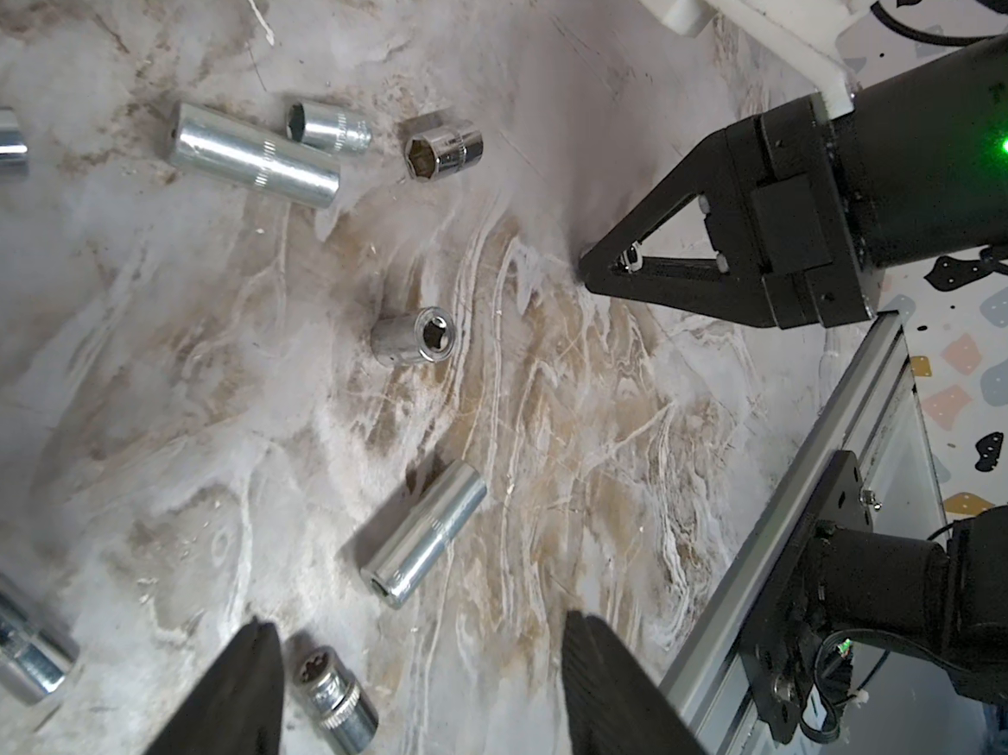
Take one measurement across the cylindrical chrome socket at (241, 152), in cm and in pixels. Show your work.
Real size ≈ 4.7 cm
Edge pixels: (173, 133), (339, 181)
Apparent size = √((339 - 173)² + (181 - 133)²) = 173 px
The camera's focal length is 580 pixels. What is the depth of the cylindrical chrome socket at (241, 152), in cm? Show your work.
Distance from the camera = focal length × real size / apparent size = 580 × 4.7 / 173 = 15.8 cm
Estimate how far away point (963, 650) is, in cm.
29.8
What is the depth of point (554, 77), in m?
0.272
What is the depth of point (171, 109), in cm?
15.5
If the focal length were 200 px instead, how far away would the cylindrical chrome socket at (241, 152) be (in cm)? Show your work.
Distance from the camera = focal length × real size / apparent size = 200 × 4.7 / 173 = 5.4 cm
